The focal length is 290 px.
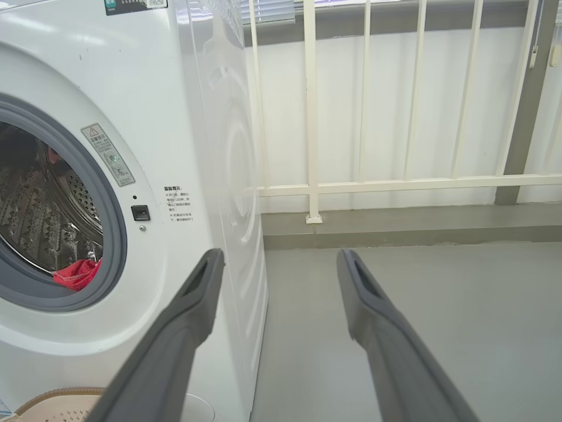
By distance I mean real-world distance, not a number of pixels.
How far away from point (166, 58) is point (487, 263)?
3.997 feet

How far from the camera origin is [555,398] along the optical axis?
0.56 metres

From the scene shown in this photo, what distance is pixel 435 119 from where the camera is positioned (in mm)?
1262

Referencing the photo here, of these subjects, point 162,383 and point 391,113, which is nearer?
point 162,383

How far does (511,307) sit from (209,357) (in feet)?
2.94

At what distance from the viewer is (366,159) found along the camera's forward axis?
1.33 meters

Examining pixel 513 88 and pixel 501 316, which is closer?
pixel 501 316

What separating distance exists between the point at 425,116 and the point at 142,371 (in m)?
1.43

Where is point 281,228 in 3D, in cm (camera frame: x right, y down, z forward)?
(0.0, 8.0, 130.7)

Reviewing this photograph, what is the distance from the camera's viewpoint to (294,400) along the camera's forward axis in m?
0.60

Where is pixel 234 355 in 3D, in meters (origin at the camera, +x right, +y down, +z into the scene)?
(-0.078, 0.239, 0.454)

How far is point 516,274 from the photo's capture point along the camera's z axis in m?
0.99

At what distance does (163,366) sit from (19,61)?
0.44 meters

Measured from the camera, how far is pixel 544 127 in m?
1.29

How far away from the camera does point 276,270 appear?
1.12m

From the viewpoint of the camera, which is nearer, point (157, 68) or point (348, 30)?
point (157, 68)

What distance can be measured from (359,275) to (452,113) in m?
1.41

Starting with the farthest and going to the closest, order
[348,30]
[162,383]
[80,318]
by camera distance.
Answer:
[348,30]
[80,318]
[162,383]

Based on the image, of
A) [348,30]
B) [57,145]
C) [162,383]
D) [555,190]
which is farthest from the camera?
[555,190]

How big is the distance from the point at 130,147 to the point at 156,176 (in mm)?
43

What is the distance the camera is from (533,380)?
608 mm

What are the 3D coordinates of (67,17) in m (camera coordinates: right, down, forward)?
(-0.226, -0.204, 0.300)

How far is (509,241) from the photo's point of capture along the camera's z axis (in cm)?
120.2
